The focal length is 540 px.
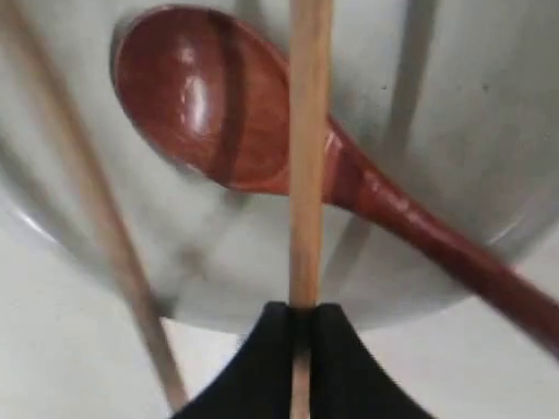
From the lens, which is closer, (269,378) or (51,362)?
(269,378)

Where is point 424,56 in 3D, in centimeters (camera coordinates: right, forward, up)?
(3.7, 13.9, 4.0)

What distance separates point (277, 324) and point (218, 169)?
0.195 ft

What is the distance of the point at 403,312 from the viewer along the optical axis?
0.164 meters

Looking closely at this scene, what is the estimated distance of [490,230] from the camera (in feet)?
0.491

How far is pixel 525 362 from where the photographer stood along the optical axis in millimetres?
163

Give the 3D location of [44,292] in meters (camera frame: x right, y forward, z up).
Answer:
(-0.087, 0.203, -0.031)

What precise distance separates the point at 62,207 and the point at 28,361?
0.237 ft

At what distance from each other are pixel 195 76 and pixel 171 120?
14 mm

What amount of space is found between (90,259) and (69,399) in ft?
0.218

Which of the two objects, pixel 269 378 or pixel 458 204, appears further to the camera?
pixel 458 204

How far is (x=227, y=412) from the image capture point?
7.3cm

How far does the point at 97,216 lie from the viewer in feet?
0.602

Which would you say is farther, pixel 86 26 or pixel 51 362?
pixel 51 362

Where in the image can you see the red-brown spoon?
(213, 98)

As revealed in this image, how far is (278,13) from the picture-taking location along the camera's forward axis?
0.468 ft

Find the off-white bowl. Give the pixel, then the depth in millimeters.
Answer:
(486, 98), 139 millimeters

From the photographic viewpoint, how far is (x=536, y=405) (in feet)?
0.547

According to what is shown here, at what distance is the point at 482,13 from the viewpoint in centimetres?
13.3
